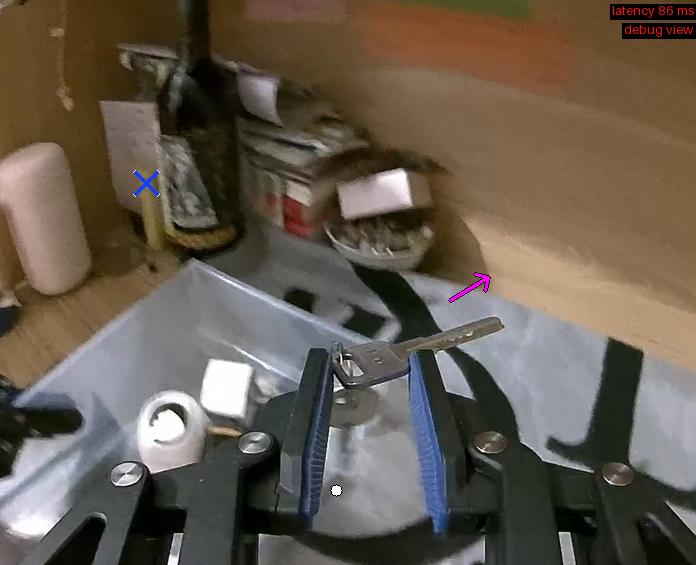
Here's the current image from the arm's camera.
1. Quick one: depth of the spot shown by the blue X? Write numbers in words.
forty-one centimetres
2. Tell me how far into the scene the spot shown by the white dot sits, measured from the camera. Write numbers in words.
twenty-four centimetres
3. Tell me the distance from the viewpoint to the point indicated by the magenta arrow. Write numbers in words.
forty-five centimetres
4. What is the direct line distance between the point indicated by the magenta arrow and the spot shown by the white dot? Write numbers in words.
twenty-nine centimetres
